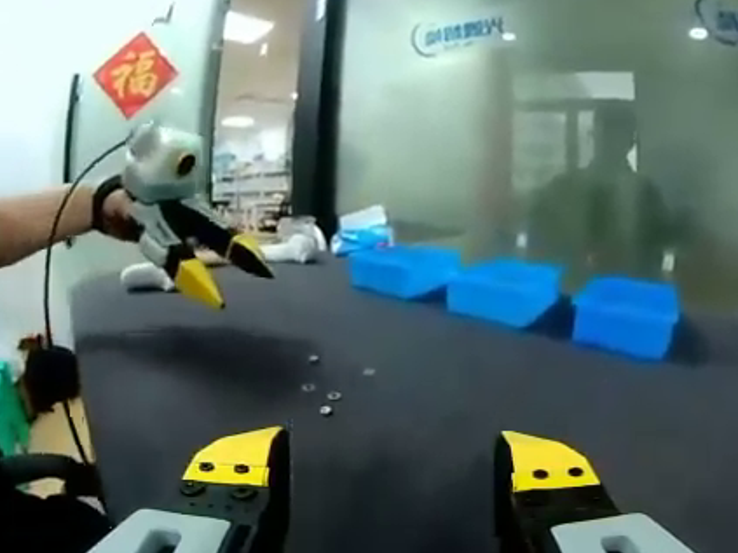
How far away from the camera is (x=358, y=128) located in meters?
0.925

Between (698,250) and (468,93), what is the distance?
55.1cm

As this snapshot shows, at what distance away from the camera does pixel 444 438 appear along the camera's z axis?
0.213 m

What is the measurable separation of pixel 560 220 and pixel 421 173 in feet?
1.106

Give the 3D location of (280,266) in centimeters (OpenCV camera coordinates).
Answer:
(-17.8, -2.0, 72.5)

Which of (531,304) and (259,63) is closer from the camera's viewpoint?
(531,304)

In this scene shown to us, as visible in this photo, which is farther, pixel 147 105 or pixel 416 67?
pixel 147 105

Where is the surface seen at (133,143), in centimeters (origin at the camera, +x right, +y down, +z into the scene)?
(-21.9, -11.8, 27.3)

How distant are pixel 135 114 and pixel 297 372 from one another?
1686mm

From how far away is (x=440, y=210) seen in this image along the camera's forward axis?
793 millimetres

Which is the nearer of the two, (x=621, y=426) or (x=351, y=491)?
(x=351, y=491)

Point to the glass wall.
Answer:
(602, 58)

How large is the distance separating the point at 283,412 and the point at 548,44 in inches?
28.98

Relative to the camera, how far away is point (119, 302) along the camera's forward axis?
1.456 ft

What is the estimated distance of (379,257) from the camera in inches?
23.78

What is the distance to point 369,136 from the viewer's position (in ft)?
2.967

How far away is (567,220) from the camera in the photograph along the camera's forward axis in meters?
0.599

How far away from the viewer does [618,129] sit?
1.627 feet
